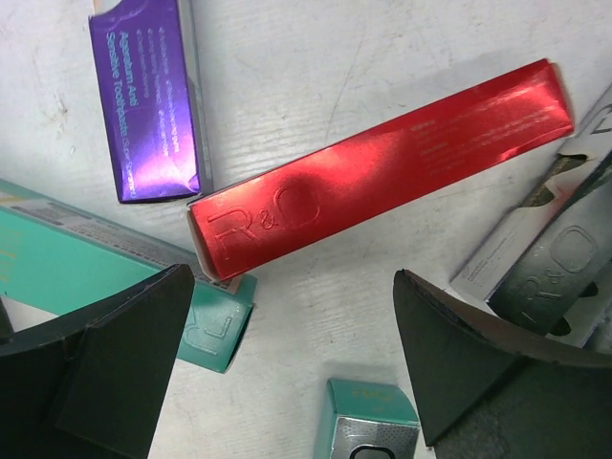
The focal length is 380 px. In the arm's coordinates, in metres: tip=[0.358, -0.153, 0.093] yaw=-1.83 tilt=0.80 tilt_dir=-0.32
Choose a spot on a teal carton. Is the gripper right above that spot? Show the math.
Teal carton: pixel (67, 258)
Going straight down, the gripper lands at: (289, 250)
Gap right in the image ≈ -0.105 m
Gap up in the image ≈ 0.003 m
Image right, in the arm's axes = (cos(yaw), sin(yaw)) = (cos(-1.83), sin(-1.83)) = (-0.256, -0.967)
Image up, in the arm's axes = (-sin(yaw), cos(yaw)) = (0.967, -0.256)
Move = gap right × image right + gap up × image up = -0.105 × (-0.256, -0.967) + 0.003 × (0.967, -0.256) = (0.030, 0.101) m
Goal = tip + move = (0.358, -0.153) + (0.030, 0.101) = (0.388, -0.052) m
Distance to move = √(0.030² + 0.101²) = 0.105 m
Lined up (within 0.02 m)? 0.105 ≥ 0.02, so no
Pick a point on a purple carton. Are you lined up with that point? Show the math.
Purple carton: pixel (143, 38)
Going straight down, the gripper lands at: (289, 250)
Gap right in the image ≈ -0.065 m
Gap up in the image ≈ 0.102 m
Image right, in the arm's axes = (cos(yaw), sin(yaw)) = (cos(-1.83), sin(-1.83)) = (-0.256, -0.967)
Image up, in the arm's axes = (-sin(yaw), cos(yaw)) = (0.967, -0.256)
Move = gap right × image right + gap up × image up = -0.065 × (-0.256, -0.967) + 0.102 × (0.967, -0.256) = (0.115, 0.037) m
Goal = tip + move = (0.358, -0.153) + (0.115, 0.037) = (0.473, -0.116) m
Distance to move = √(0.115² + 0.037²) = 0.121 m
Lined up (within 0.02 m)? 0.121 ≥ 0.02, so no
